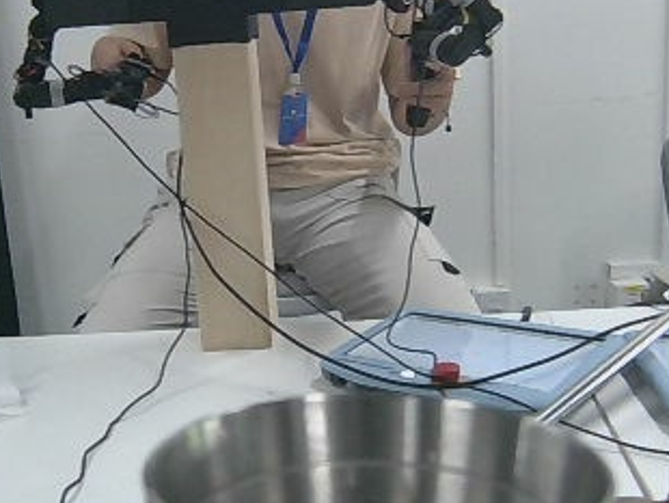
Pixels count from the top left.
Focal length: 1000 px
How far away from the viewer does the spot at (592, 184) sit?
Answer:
2.59m.
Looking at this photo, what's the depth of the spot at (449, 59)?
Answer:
1.25m.
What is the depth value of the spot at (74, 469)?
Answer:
1.00m.
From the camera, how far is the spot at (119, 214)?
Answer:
2.57m.
